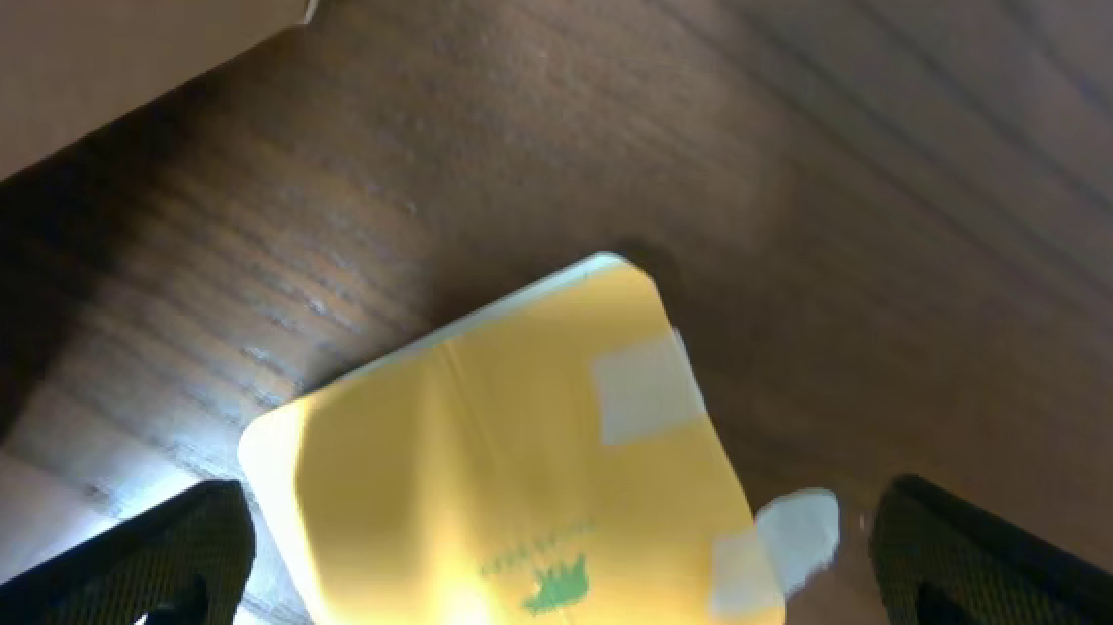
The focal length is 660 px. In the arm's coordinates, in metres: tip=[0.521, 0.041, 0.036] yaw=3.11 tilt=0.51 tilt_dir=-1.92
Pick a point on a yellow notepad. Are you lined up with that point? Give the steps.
Yellow notepad: at (496, 486)
Where the gripper would land: (531, 484)
Gap right in the picture ≈ -0.007 m
Gap up in the picture ≈ 0.000 m
Picture right, in the arm's axes = (cos(yaw), sin(yaw)) = (cos(3.11), sin(3.11)) = (-1.000, 0.032)
Picture up, in the arm's axes = (-sin(yaw), cos(yaw)) = (-0.032, -1.000)
Move = gap right · picture right + gap up · picture up = -0.007 · (-1.000, 0.032) + 0.000 · (-0.032, -1.000) = (0.007, 0.000) m
New position = tip + move = (0.521, 0.041) + (0.007, 0.000) = (0.528, 0.041) m
Length of the move = √(0.007² + 0.000²) = 0.007 m
Lined up (within 0.02 m)? 0.007 < 0.02, so yes
